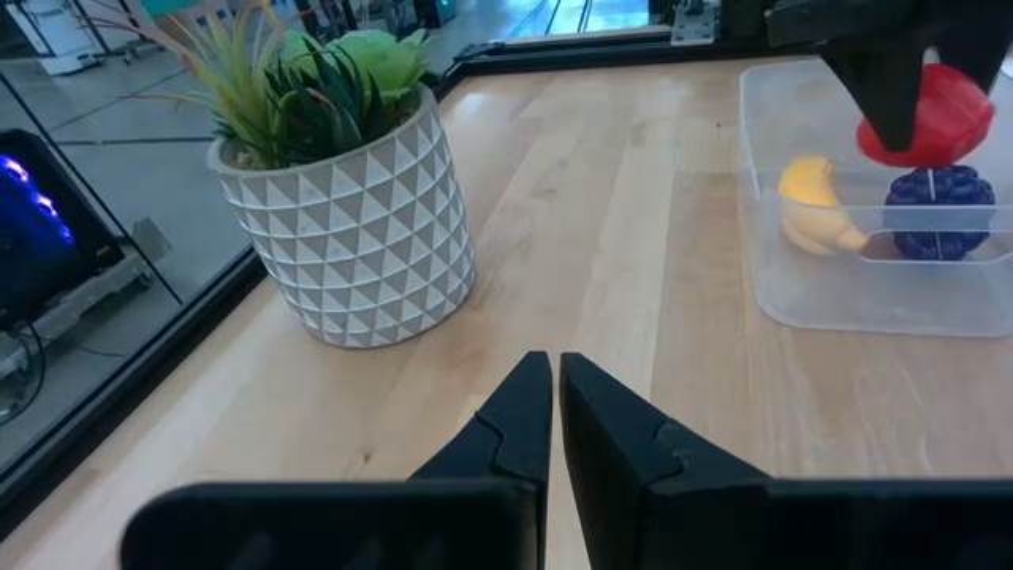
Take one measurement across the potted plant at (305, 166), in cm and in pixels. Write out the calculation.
Actual size ≈ 12.3 cm
Edges: (234, 205), (433, 98)
Apparent size = √((433 − 234)² + (205 − 98)²) = 226 px
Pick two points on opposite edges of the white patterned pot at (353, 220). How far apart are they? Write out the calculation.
Actual size ≈ 12.4 cm
Edges: (258, 253), (463, 202)
Apparent size = √((463 − 258)² + (253 − 202)²) = 211 px
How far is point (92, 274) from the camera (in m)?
1.853
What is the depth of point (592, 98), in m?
0.596
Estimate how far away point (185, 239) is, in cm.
218.4
